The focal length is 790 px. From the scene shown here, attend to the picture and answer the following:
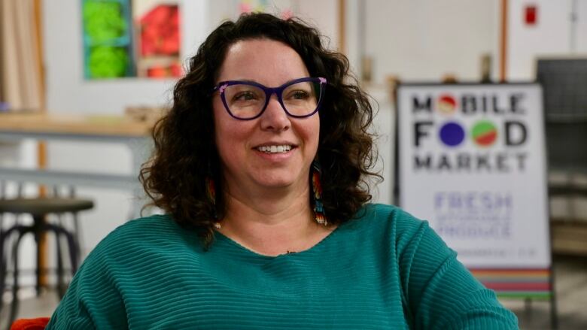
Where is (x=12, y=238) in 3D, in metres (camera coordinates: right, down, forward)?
(-1.83, 0.48, 5.18)

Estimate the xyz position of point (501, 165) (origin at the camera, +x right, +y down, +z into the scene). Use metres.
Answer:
(0.91, 0.00, 3.46)

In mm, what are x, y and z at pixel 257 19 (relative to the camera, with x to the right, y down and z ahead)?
(-66, -269, 1470)

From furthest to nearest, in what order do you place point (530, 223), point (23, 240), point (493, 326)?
point (23, 240) → point (530, 223) → point (493, 326)

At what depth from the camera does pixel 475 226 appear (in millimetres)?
3459

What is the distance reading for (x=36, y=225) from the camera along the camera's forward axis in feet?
11.4

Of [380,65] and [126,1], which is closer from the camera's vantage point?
[126,1]

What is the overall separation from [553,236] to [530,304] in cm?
99

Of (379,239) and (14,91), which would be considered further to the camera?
(14,91)

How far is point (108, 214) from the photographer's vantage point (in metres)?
5.36

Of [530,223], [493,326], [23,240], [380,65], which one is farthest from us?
[380,65]

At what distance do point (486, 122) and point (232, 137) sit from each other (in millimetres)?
2274

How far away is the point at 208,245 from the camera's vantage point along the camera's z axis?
1.41m

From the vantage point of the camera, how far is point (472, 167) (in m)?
3.46

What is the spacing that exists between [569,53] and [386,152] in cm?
171

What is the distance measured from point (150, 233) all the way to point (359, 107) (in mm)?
484

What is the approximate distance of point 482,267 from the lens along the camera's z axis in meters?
3.47

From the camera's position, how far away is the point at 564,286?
477cm

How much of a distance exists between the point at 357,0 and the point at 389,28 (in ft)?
1.23

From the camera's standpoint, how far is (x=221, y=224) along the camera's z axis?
1.49 m

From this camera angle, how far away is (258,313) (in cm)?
130

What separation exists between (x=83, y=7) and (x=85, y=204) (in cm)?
215

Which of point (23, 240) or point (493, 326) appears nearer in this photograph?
point (493, 326)
